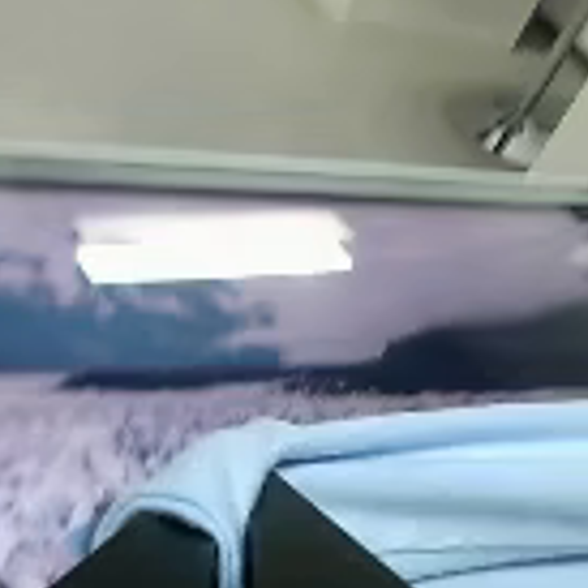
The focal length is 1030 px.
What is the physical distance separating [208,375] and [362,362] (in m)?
0.164

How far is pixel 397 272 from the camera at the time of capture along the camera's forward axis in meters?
1.090

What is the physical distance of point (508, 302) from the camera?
3.704ft

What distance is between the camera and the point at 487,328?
1.079m

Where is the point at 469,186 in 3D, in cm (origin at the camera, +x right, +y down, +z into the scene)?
(21.2, -13.0, 126.7)

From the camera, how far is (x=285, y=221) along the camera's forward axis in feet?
3.558

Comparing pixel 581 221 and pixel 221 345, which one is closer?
pixel 221 345

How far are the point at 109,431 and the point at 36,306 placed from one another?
0.137 m

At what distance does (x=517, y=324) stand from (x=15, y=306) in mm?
535

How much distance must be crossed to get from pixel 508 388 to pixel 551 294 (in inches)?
7.75

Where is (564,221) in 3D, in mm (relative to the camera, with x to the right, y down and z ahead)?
(334, -90, 1310)

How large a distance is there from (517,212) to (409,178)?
0.489 ft

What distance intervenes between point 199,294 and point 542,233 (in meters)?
0.505

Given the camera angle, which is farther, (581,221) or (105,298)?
(581,221)

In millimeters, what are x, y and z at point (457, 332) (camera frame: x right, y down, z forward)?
(164, 39, 1054)

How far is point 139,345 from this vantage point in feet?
2.845

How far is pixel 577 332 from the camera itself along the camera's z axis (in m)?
1.137

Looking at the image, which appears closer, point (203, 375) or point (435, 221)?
point (203, 375)

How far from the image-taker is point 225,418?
0.845 metres

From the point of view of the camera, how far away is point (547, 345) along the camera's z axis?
1097 millimetres

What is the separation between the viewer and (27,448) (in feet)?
2.448
